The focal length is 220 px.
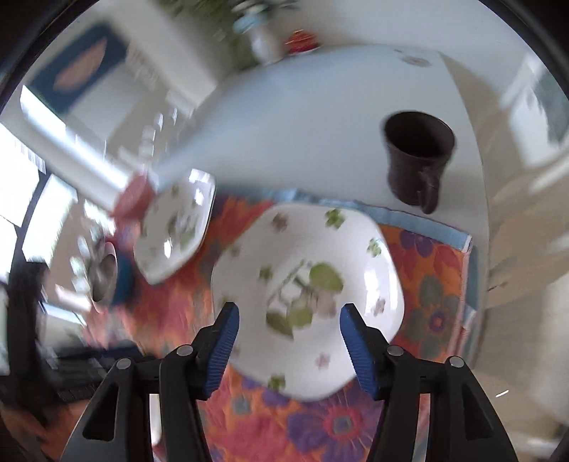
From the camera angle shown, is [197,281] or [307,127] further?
[307,127]

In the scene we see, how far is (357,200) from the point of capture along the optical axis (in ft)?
0.833

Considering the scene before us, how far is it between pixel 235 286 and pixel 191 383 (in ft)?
0.530

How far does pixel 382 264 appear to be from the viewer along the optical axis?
175 millimetres

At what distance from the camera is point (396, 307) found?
6.08 inches

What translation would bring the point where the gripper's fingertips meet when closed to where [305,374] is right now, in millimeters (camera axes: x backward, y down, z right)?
(-43, 69, 16)

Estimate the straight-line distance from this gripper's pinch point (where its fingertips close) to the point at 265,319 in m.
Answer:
0.087

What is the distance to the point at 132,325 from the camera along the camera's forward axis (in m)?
0.313

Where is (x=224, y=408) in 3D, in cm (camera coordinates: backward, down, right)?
(-20.9, 18.6, -7.3)

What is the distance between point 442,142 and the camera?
0.151 m

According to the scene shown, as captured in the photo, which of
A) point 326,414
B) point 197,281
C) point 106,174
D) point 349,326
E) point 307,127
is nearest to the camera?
point 349,326

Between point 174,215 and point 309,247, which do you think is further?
point 174,215

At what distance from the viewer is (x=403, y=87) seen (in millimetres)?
304

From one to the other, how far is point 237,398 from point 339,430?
0.119m

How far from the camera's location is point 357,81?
358 millimetres

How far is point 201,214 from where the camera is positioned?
0.299m

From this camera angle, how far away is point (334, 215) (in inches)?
8.07

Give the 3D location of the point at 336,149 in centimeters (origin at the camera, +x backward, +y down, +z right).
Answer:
(-30.0, -15.4, 7.6)

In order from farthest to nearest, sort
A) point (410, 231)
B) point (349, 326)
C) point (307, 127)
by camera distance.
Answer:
point (307, 127) > point (410, 231) > point (349, 326)

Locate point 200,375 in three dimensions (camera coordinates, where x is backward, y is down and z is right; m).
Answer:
(-0.066, 0.044, -0.030)

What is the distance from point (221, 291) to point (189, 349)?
0.146 metres

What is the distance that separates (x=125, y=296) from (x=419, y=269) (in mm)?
460

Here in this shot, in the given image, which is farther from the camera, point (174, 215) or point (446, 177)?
point (174, 215)

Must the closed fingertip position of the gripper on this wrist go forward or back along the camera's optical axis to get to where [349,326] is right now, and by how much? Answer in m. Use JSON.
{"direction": "back", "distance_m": 0.032}

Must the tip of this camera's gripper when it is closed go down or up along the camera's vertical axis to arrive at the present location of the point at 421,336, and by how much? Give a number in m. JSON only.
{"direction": "down", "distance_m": 0.039}

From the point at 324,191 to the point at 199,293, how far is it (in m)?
0.216

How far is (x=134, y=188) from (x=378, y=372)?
50.4 cm
